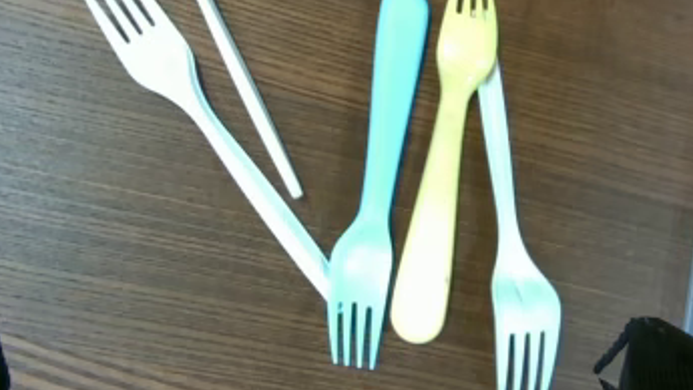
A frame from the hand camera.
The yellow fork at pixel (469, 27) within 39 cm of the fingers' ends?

Yes.

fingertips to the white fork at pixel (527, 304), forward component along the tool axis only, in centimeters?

13.1

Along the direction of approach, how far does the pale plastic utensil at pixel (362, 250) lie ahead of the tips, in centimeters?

14.0

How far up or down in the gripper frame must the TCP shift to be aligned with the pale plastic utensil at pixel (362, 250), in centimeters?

9.0 down

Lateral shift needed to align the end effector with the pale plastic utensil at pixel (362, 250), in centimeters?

1.9 to the right

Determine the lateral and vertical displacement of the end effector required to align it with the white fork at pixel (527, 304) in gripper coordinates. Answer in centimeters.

8.5 to the right, 11.0 down

